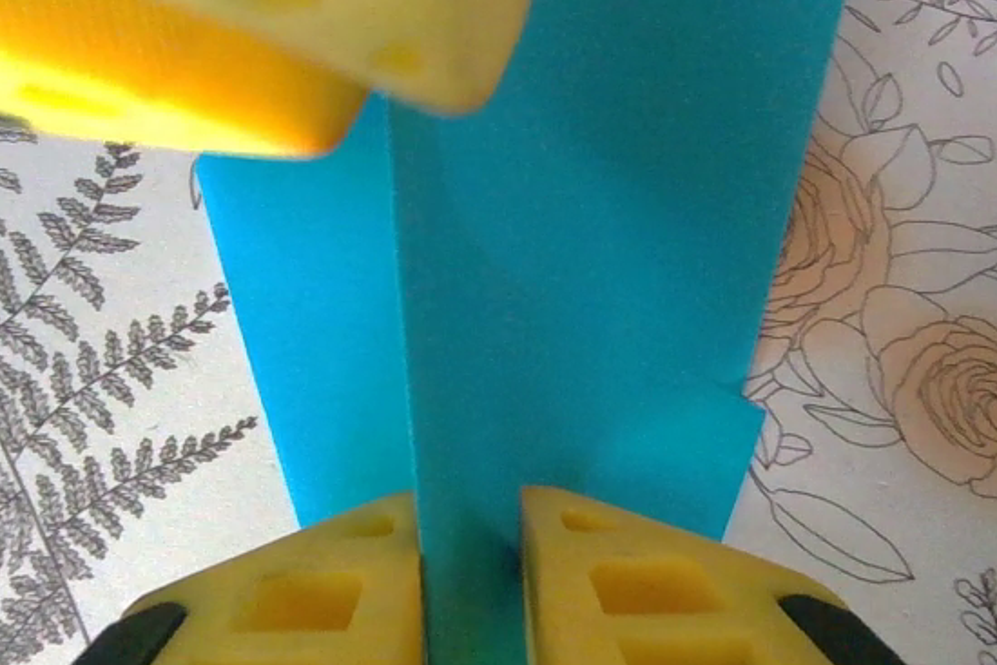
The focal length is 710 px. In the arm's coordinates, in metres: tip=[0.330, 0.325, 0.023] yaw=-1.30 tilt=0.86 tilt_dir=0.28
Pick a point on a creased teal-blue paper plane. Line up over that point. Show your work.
Creased teal-blue paper plane: at (510, 298)
Spot straight below the gripper: (478, 522)
Gap right in the image ~ 0.005 m
Gap up in the image ~ 0.033 m
Image right, in the arm's axes = (cos(yaw), sin(yaw)) = (cos(-1.30), sin(-1.30)) = (0.267, -0.964)
Image up, in the arm's axes = (-sin(yaw), cos(yaw)) = (0.964, 0.267)
Move = gap right * image right + gap up * image up = 0.005 * (0.267, -0.964) + 0.033 * (0.964, 0.267) = (0.033, 0.004) m
Target = tip + move = (0.330, 0.325) + (0.033, 0.004) = (0.363, 0.329) m
Distance to move = sqrt(0.033**2 + 0.004**2) = 0.033 m
Lined up to begin with (within 0.02 m)? 0.033 >= 0.02, so no
